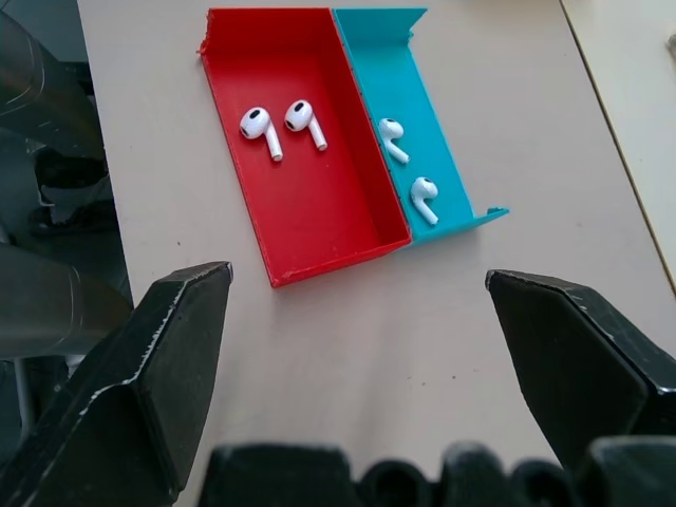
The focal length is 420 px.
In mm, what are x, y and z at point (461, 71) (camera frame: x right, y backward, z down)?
(96, -312, -135)

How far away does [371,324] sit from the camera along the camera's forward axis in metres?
0.236

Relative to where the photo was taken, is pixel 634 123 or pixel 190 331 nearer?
pixel 190 331

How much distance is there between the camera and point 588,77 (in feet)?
1.197

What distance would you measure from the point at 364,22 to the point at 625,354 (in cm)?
26.0

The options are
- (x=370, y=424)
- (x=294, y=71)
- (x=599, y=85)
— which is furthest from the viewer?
(x=599, y=85)

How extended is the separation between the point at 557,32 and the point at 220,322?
41.0 centimetres

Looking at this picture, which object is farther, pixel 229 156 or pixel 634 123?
pixel 634 123

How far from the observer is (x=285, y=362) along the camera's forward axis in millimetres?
215

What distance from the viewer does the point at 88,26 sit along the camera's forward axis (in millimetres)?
222

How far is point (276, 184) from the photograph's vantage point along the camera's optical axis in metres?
0.236

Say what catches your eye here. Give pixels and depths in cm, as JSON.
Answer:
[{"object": "red tray", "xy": [317, 212], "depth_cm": 24.0}, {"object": "blue tray", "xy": [386, 74], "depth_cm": 28.3}]

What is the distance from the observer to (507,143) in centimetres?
30.8

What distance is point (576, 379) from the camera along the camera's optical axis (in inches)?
2.81

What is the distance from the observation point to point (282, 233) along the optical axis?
22.9 centimetres

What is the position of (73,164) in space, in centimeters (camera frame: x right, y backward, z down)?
(-35.8, -57.0, -12.0)

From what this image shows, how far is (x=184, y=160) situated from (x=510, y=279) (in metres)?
0.186

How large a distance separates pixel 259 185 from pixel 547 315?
7.12 inches
